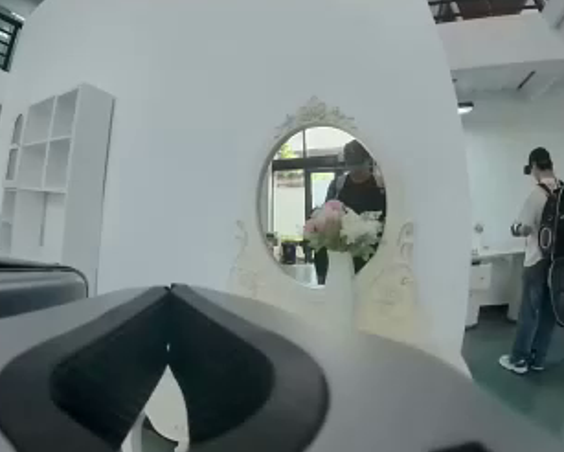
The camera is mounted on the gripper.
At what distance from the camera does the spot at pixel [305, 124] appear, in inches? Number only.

38.6

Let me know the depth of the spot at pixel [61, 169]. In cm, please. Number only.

112.4

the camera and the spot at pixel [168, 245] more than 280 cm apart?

no

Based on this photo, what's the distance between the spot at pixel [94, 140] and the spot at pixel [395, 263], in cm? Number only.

145.2

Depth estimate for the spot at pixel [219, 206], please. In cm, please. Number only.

108.3

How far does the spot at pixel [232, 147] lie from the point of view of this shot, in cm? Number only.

105.9

